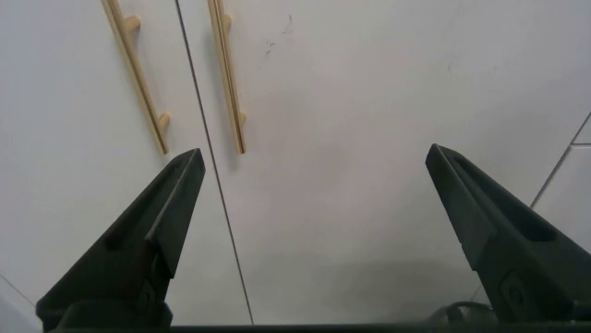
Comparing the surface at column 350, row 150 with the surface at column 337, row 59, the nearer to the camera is the surface at column 337, row 59.
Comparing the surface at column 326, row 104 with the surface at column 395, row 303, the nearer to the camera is the surface at column 326, row 104.
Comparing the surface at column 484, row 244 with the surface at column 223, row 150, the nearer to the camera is the surface at column 484, row 244.
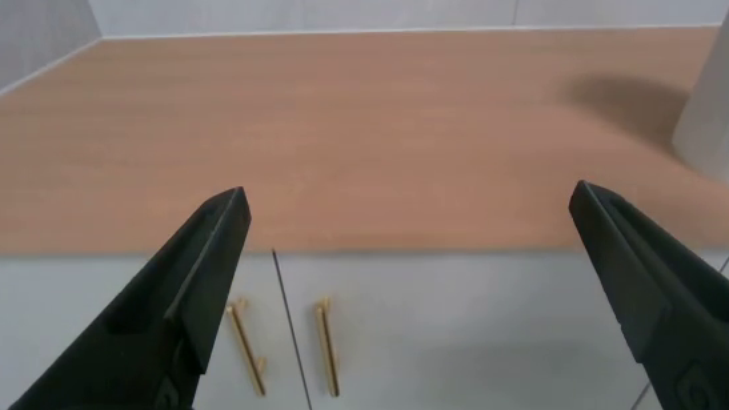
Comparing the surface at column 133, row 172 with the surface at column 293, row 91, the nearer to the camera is the surface at column 133, row 172.
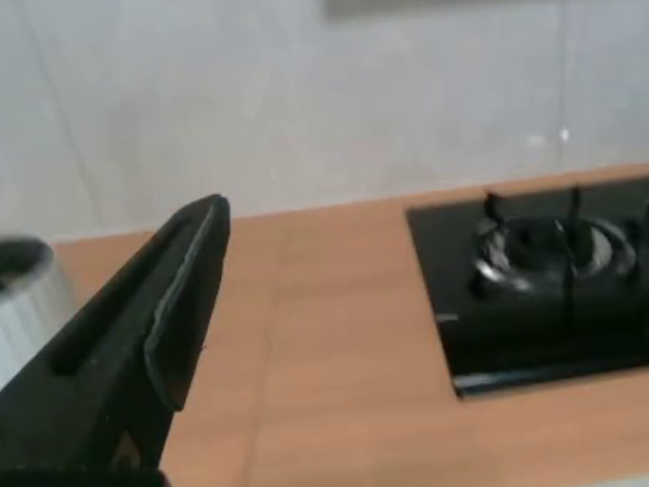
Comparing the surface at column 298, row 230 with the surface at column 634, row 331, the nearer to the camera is the surface at column 634, row 331.
